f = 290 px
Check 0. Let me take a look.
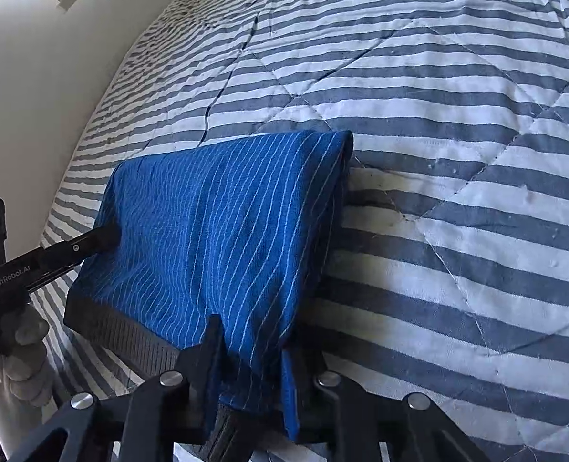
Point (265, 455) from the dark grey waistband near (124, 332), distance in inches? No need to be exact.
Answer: About 4 in
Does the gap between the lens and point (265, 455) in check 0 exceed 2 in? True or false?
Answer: True
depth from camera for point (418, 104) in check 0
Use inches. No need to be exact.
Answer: About 5 in
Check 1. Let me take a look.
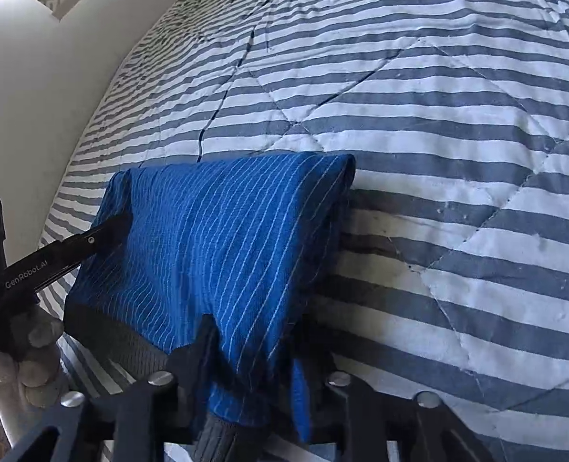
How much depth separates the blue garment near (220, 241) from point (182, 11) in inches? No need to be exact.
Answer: About 14 in
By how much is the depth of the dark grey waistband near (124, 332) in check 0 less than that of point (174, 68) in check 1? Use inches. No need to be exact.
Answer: 7 in
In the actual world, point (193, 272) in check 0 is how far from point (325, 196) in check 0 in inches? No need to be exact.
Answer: About 3 in
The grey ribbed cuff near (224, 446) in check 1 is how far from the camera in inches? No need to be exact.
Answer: About 4 in
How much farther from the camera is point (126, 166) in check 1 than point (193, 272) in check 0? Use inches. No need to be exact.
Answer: 6 in
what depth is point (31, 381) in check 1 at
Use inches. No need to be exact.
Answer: About 5 in
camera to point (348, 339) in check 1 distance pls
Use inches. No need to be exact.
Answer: About 4 in
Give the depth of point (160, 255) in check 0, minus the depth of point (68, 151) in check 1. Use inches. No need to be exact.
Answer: -12 in
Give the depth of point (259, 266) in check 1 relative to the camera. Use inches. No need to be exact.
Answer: About 4 in
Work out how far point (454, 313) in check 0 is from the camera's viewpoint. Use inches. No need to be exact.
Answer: About 4 in
